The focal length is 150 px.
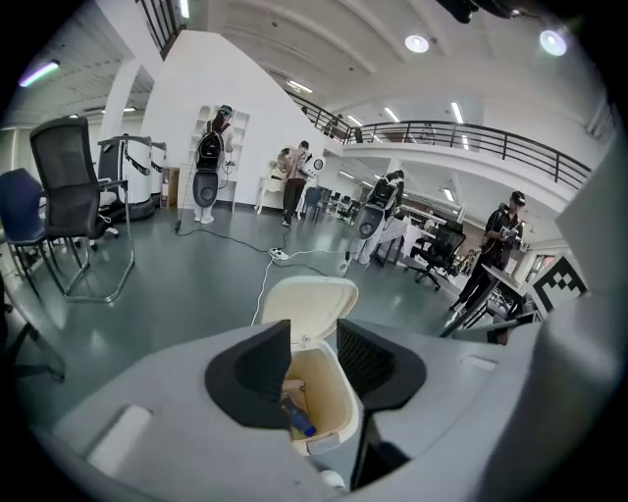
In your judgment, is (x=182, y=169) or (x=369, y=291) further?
(x=182, y=169)

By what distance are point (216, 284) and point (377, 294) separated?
4.834ft

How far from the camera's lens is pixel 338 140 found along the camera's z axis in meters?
5.331

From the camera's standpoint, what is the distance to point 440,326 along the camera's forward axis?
1.138 metres

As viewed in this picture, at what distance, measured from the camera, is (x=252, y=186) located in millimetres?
2962

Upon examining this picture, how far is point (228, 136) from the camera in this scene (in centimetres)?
142.5

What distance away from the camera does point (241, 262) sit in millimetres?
1286

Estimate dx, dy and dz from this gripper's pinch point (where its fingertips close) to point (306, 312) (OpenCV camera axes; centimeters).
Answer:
(-2.0, 8.5, 19.0)

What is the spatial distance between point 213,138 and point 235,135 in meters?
1.359

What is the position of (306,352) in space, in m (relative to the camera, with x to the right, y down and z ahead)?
(-0.016, 0.311, 0.385)

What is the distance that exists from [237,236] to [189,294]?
3.461 feet

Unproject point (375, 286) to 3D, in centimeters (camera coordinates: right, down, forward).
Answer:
(71.5, 44.5, 157.4)

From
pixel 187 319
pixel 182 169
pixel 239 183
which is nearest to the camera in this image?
pixel 187 319

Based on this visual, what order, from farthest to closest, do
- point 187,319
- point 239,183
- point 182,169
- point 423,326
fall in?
point 239,183, point 182,169, point 423,326, point 187,319

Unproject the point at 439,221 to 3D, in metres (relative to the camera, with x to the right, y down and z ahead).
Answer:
(2.942, -0.617, 2.793)

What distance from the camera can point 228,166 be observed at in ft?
8.096

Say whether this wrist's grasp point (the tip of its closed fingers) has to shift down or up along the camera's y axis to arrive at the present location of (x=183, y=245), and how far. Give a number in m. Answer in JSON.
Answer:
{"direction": "up", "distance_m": 0.073}

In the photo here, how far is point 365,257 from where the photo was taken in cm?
210.2

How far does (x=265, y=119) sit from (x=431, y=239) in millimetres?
4768

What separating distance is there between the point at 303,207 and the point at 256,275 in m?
2.889

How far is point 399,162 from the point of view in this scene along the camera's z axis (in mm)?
3538

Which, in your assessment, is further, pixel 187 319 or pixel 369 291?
pixel 369 291

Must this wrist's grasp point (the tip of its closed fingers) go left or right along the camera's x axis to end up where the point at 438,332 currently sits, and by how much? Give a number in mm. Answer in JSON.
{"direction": "right", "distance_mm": 1206}

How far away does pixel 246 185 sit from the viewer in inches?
113.46

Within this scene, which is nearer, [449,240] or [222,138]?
[222,138]

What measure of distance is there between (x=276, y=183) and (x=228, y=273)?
91.63 inches

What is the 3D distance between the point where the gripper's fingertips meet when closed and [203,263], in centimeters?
135.1
